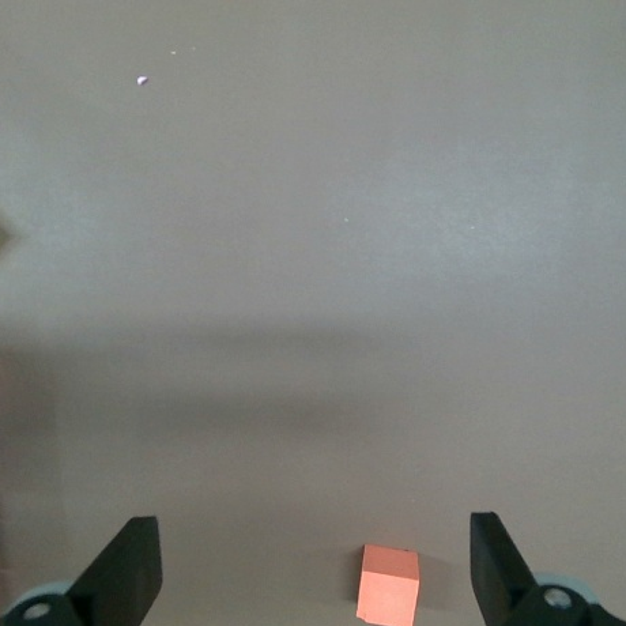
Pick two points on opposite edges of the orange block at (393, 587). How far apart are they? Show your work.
Actual span ≈ 6.1 cm
Opposite edges: (361, 584), (418, 590)
Span in pixels = sqrt((418 - 361)^2 + (590 - 584)^2) = 57 px
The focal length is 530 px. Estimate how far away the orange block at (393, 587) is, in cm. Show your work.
Distance from the camera = focal length * actual span / span in pixels = 530 * 6.1 / 57 = 56.7 cm
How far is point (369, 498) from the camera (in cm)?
60.9
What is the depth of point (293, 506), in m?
0.616
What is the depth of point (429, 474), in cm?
60.1
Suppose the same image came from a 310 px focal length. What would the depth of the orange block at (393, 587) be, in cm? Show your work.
Distance from the camera = focal length * actual span / span in pixels = 310 * 6.1 / 57 = 33.2 cm
